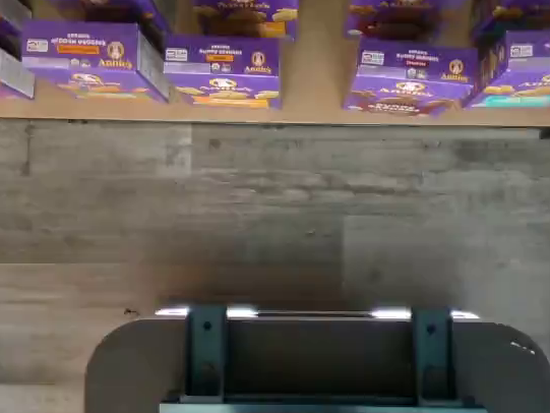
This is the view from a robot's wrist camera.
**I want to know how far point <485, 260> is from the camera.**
Close to 98.2 centimeters.

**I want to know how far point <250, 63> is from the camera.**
Close to 73.3 centimeters.

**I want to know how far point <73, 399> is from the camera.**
Close to 100.0 centimeters.

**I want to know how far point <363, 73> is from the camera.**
Close to 73.3 centimeters.

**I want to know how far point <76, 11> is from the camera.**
Close to 83.2 centimeters.

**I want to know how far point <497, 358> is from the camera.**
Close to 64.2 centimeters.

